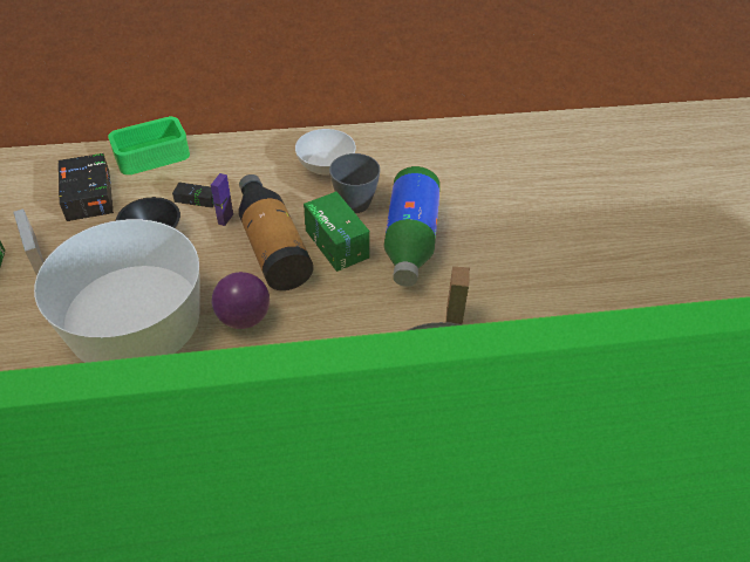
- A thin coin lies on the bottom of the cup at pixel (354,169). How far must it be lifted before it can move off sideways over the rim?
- Roughly 0.055 metres.
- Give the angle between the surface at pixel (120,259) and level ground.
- Roughly 81 deg.
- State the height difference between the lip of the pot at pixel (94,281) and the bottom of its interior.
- Roughly 0.069 metres.
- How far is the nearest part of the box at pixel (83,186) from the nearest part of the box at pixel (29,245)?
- Roughly 0.042 metres.
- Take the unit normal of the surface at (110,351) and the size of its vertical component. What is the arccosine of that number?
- Roughly 81 deg.
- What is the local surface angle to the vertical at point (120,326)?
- Roughly 90 deg.
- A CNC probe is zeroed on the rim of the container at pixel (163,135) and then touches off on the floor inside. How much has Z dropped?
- Roughly 0.029 metres.
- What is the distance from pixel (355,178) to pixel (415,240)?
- Roughly 0.175 metres.
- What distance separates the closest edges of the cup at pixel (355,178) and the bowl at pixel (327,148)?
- Roughly 0.015 metres.
